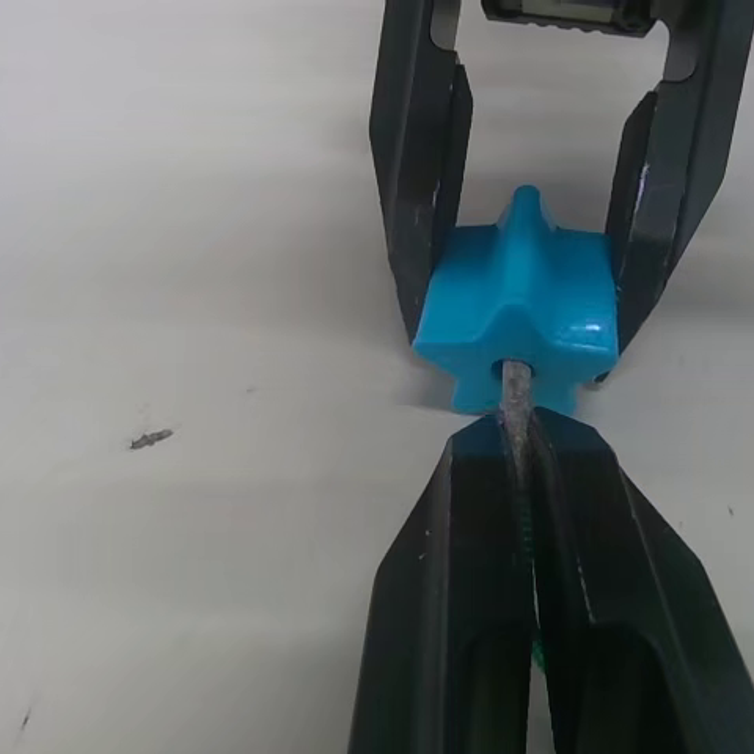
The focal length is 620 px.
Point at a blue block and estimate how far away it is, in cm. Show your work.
Position in the image: (522, 307)
Edge pixels: (424, 300), (618, 300)
Size in the image = 618 − 424 = 194 px
Real size ≈ 3.4 cm
Distance from the camera = focal length × real size ÷ size in the image = 620 × 3.4 ÷ 194 = 10.9 cm
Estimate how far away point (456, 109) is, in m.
0.112
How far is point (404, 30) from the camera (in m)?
0.107
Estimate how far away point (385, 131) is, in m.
0.109
